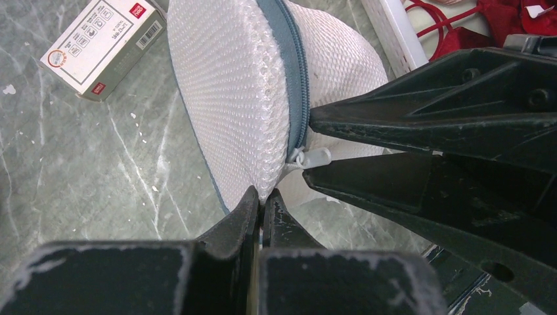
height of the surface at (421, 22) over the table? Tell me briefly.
Measured up from the table, the surface at (421, 22) is at 23 mm.
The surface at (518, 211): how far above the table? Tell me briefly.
The surface at (518, 211) is 204 mm above the table.
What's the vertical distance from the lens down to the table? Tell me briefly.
The camera is 306 mm above the table.
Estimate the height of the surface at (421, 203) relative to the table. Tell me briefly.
Relative to the table, the height of the surface at (421, 203) is 197 mm.
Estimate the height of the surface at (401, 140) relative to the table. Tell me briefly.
Relative to the table, the height of the surface at (401, 140) is 209 mm.
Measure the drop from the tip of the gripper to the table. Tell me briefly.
The tool tip's height over the table is 157 mm.
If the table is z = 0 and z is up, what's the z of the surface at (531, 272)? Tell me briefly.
Measured up from the table, the surface at (531, 272) is at 215 mm.
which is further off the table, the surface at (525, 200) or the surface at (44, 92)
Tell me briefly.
Of the surface at (525, 200) and the surface at (44, 92), the surface at (525, 200) is higher.
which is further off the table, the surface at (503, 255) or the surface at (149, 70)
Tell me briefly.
The one that's higher is the surface at (503, 255).
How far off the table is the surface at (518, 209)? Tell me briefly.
Relative to the table, the height of the surface at (518, 209) is 203 mm.
